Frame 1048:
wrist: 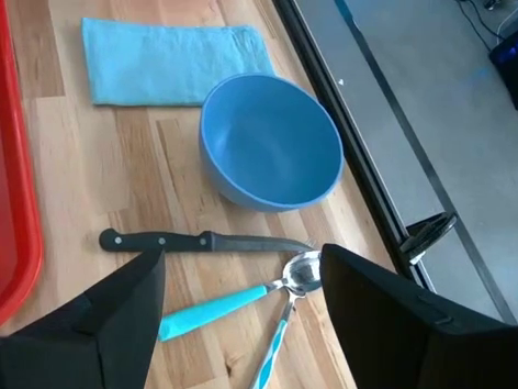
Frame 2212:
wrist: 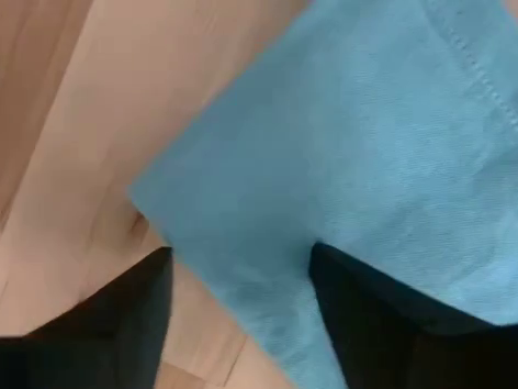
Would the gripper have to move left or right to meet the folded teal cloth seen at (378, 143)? Right.
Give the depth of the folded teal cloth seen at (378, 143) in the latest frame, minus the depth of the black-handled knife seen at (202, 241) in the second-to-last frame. -24.9 cm.
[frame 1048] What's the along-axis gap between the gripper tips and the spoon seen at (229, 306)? 17.7 cm.
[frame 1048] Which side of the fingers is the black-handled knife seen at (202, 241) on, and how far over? 1.8 cm left.
